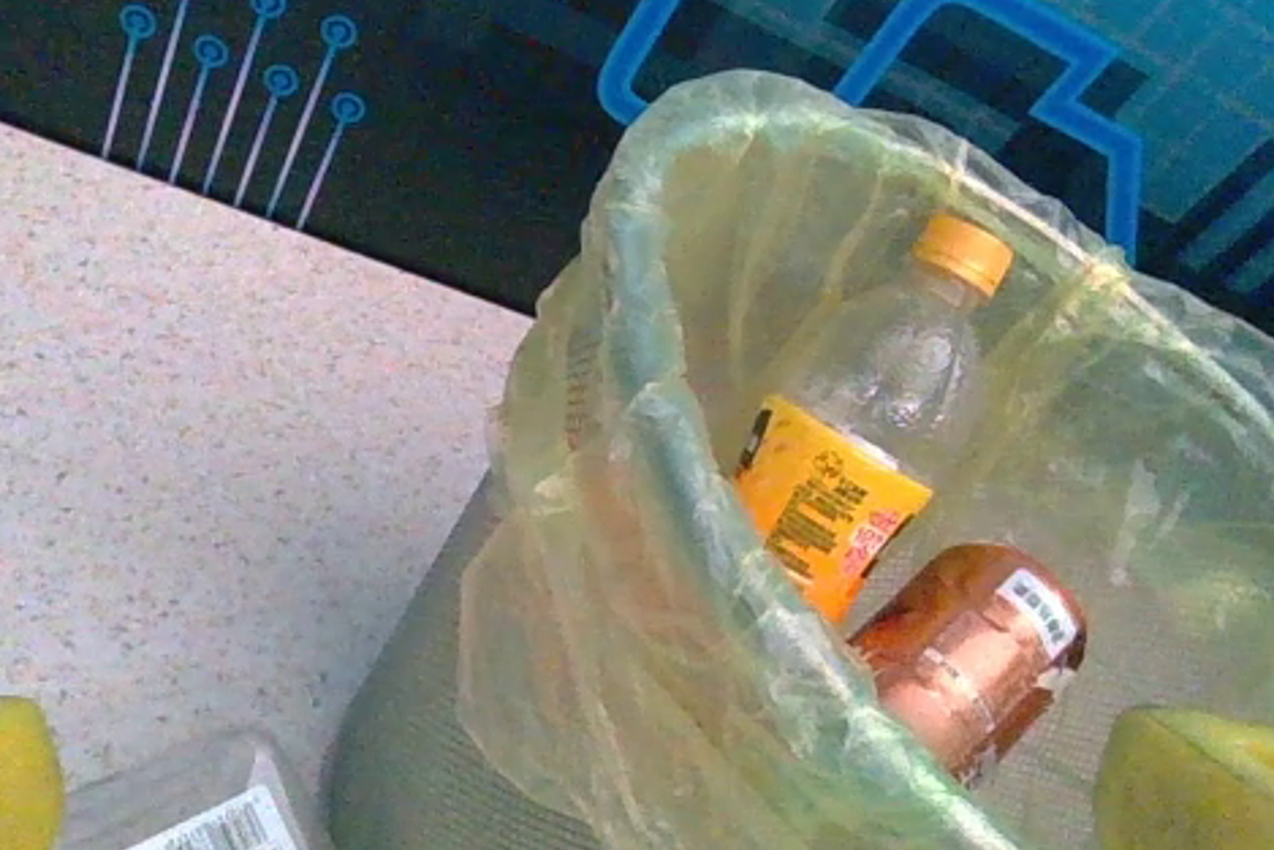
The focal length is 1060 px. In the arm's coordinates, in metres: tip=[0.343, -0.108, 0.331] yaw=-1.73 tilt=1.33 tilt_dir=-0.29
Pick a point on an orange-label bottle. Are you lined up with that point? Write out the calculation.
Orange-label bottle: at (846, 479)
Spot straight below the gripper: below the picture
Offset right in the picture ≈ 0.152 m
Offset up in the picture ≈ 0.176 m
Picture right, in the arm's axes = (cos(yaw), sin(yaw)) = (cos(-1.73), sin(-1.73)) = (-0.159, -0.987)
Picture up, in the arm's axes = (-sin(yaw), cos(yaw)) = (0.987, -0.159)
Move = offset right × picture right + offset up × picture up = 0.152 × (-0.159, -0.987) + 0.176 × (0.987, -0.159) = (0.150, -0.178) m
New position = tip + move = (0.343, -0.108) + (0.150, -0.178) = (0.493, -0.286) m
Length of the move = √(0.150² + (-0.178)²) = 0.233 m
Lined up (within 0.02 m)? 0.233 ≥ 0.02, so no
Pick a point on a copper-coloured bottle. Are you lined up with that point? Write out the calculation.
Copper-coloured bottle: at (968, 653)
Spot straight below the gripper: below the picture
Offset right in the picture ≈ 0.200 m
Offset up in the picture ≈ 0.135 m
Picture right, in the arm's axes = (cos(yaw), sin(yaw)) = (cos(-1.73), sin(-1.73)) = (-0.159, -0.987)
Picture up, in the arm's axes = (-sin(yaw), cos(yaw)) = (0.987, -0.159)
Move = offset right × picture right + offset up × picture up = 0.200 × (-0.159, -0.987) + 0.135 × (0.987, -0.159) = (0.101, -0.219) m
New position = tip + move = (0.343, -0.108) + (0.101, -0.219) = (0.444, -0.327) m
Length of the move = √(0.101² + (-0.219)²) = 0.241 m
Lined up (within 0.02 m)? 0.241 ≥ 0.02, so no
